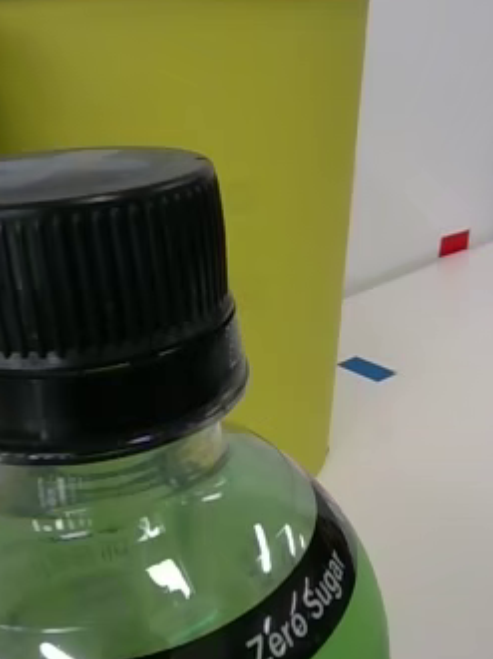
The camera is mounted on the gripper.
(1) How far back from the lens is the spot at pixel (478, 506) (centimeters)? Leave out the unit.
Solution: 37.4
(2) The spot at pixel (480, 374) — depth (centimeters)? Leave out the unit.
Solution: 50.8
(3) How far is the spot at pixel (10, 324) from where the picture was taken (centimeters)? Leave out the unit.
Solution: 7.1
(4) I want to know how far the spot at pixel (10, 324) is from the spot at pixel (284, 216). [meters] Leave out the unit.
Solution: 0.251
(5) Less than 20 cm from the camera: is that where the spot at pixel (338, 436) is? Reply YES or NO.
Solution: NO
